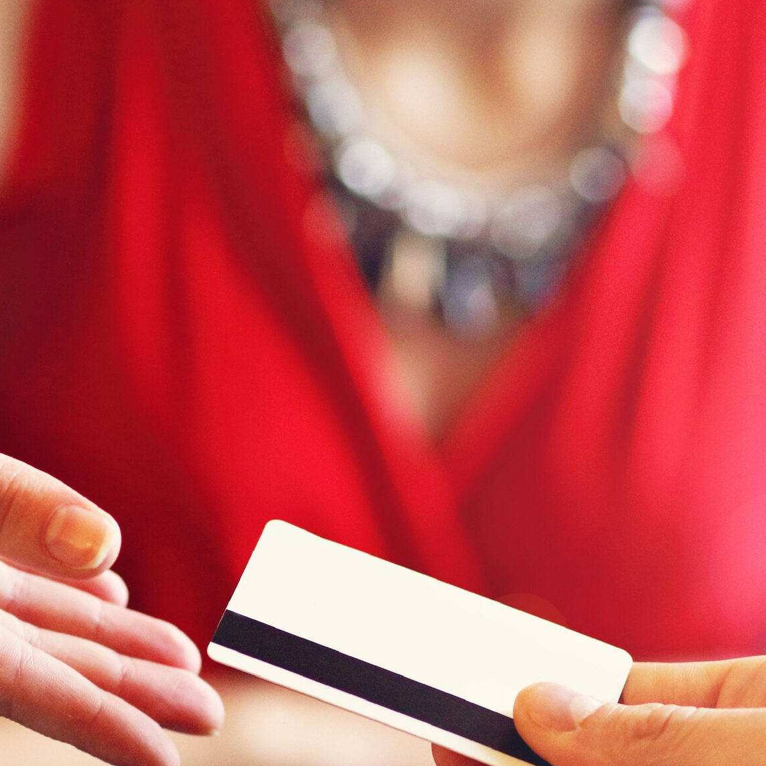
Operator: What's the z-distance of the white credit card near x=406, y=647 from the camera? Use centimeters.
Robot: about 56.3 cm
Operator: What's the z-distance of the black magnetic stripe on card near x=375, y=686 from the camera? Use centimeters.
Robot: about 56.2 cm
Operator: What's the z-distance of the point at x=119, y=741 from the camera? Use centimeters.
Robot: about 55.7 cm
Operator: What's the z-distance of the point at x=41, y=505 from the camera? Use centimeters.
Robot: about 52.5 cm
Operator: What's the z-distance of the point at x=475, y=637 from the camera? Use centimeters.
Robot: about 57.1 cm
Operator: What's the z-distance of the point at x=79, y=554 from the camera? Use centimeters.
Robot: about 52.6 cm
